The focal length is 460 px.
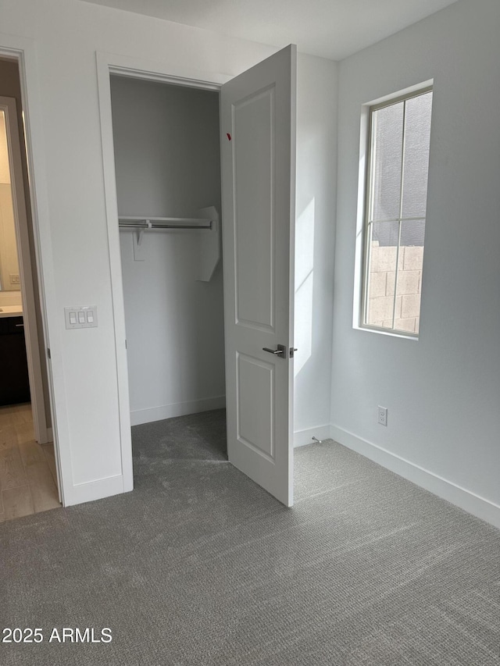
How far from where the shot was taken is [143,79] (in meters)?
2.52

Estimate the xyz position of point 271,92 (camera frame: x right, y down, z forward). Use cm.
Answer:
(11, -119, 230)

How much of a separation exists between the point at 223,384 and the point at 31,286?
1787mm

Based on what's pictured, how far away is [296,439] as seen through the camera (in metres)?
3.31

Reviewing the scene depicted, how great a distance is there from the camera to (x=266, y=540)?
2.26 meters

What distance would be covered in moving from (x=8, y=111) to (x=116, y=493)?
264cm

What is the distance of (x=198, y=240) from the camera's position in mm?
3895

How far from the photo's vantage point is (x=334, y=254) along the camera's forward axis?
3.21 m

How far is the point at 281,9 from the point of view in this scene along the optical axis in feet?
7.71

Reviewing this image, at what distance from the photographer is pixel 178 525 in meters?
2.39

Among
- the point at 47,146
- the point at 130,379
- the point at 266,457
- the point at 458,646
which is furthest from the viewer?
the point at 130,379

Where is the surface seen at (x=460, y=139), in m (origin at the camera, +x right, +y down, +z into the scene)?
(1.06, -0.97, 2.33)

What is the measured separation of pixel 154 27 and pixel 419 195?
1.70m

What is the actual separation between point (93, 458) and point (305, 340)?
5.07ft

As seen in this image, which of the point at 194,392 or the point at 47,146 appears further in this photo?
the point at 194,392

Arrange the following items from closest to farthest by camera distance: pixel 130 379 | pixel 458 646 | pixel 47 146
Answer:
pixel 458 646
pixel 47 146
pixel 130 379

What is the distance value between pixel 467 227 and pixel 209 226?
2.00 metres

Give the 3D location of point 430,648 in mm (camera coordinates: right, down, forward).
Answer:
(639, 1120, 1646)

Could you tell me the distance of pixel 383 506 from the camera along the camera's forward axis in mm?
2553

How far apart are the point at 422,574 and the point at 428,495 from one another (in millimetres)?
699

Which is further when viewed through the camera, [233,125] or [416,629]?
[233,125]

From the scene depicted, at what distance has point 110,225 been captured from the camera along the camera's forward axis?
8.08 ft

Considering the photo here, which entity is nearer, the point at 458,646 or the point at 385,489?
the point at 458,646
